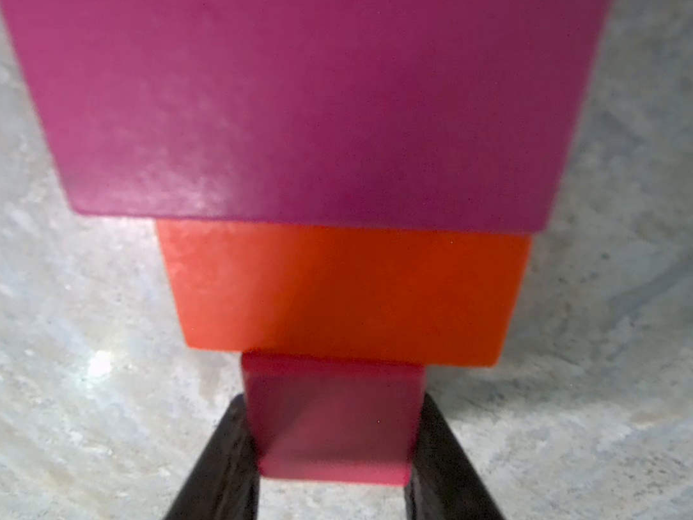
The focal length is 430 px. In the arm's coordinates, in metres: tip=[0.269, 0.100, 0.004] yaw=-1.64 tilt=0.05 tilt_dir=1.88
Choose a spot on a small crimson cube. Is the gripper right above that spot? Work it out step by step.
Small crimson cube: at (335, 435)
Where the gripper would land: (327, 450)
Offset right in the image ≈ 0.001 m
Offset up in the image ≈ 0.014 m
Image right, in the arm's axes = (cos(yaw), sin(yaw)) = (cos(-1.64), sin(-1.64)) = (-0.069, -0.998)
Image up, in the arm's axes = (-sin(yaw), cos(yaw)) = (0.998, -0.069)
Move = offset right × image right + offset up × image up = 0.001 × (-0.069, -0.998) + 0.014 × (0.998, -0.069) = (0.014, -0.002) m
Target = tip + move = (0.269, 0.100) + (0.014, -0.002) = (0.283, 0.098) m
Length of the move = √(0.014² + (-0.002)²) = 0.014 m
Lined up (within 0.02 m)? 0.014 < 0.02, so yes
